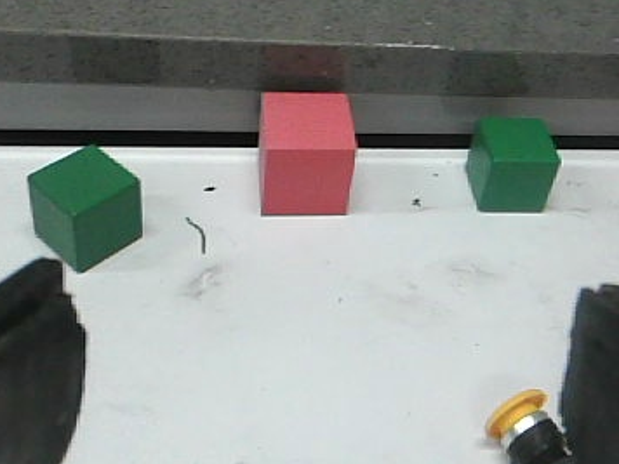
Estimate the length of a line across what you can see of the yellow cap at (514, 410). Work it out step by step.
Actual size ≈ 3.4 cm
Opposite edges: (487, 432), (539, 392)
Size in pixels = √((539 - 487)² + (432 - 392)²) = 66 px
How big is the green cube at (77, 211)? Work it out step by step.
Actual size ≈ 7.2 cm
Opposite edges: (37, 232), (138, 181)
Size in pixels = √((138 - 37)² + (232 - 181)²) = 113 px
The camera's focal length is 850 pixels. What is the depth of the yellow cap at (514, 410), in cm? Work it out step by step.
Distance from the camera = focal length × actual size / size in pixels = 850 × 3.4 / 66 = 43.8 cm
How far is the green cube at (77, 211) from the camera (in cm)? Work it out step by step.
Distance from the camera = focal length × actual size / size in pixels = 850 × 7.2 / 113 = 54.2 cm
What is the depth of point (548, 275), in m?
0.56
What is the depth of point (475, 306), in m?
0.54
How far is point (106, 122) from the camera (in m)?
0.61
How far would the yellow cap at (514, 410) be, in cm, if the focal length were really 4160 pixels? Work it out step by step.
Distance from the camera = focal length × actual size / size in pixels = 4160 × 3.4 / 66 = 214.3 cm
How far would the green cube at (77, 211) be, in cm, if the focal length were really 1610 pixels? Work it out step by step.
Distance from the camera = focal length × actual size / size in pixels = 1610 × 7.2 / 113 = 102.6 cm
